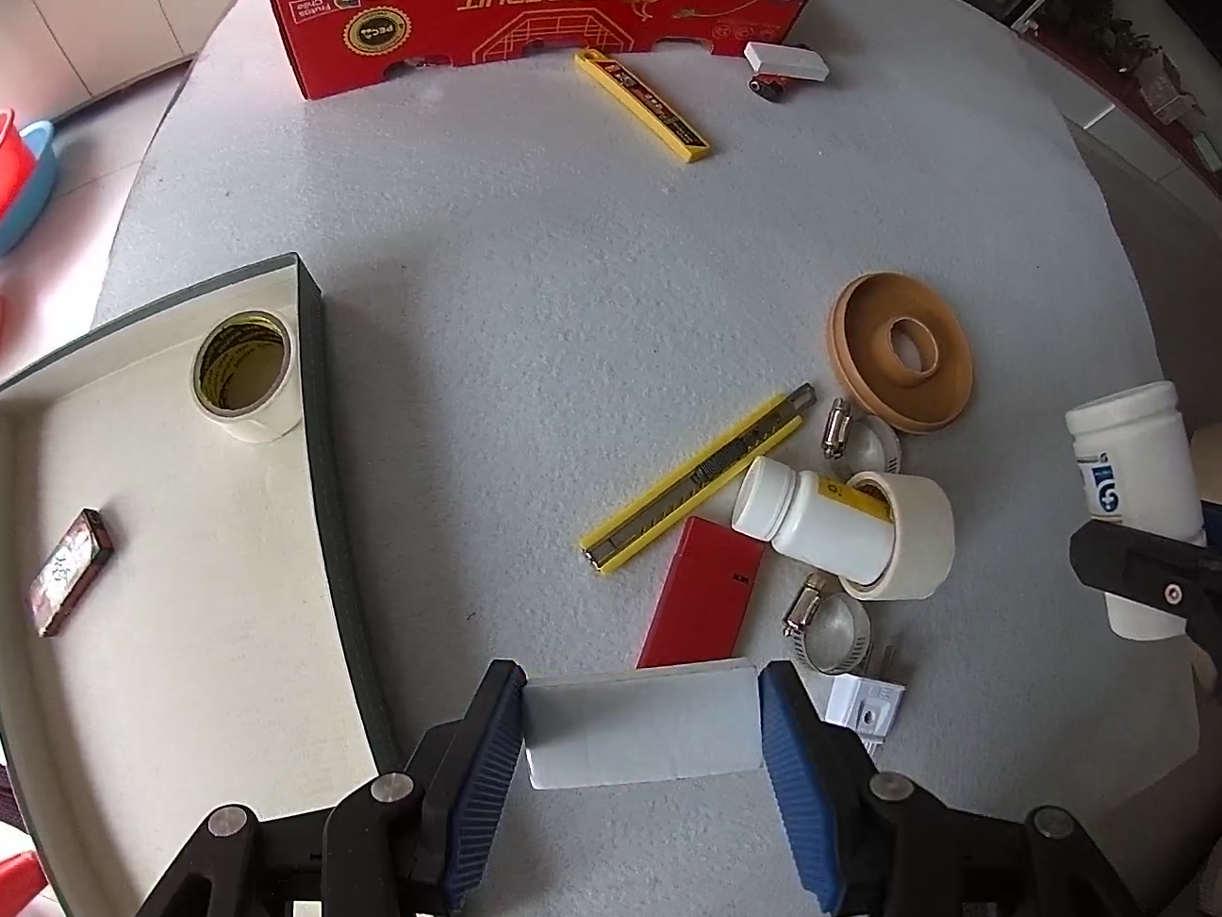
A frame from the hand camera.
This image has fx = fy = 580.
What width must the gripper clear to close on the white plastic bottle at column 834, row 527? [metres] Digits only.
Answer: 0.033
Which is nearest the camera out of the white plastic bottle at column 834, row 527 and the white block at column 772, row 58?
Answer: white plastic bottle
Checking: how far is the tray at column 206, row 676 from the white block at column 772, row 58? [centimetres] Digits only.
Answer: 42.6
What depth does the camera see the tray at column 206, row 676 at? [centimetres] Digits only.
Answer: 18.0
